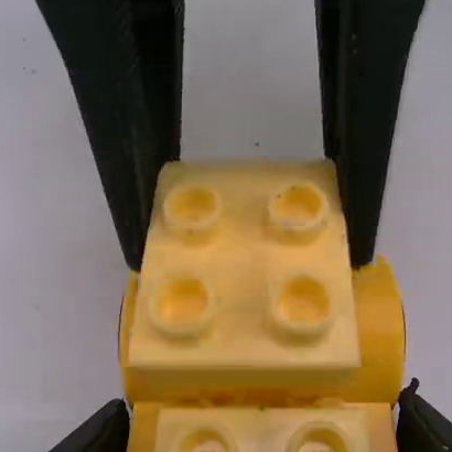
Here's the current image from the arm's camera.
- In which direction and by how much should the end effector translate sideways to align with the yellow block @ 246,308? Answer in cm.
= left 0.3
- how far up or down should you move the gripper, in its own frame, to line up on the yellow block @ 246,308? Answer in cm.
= up 3.7
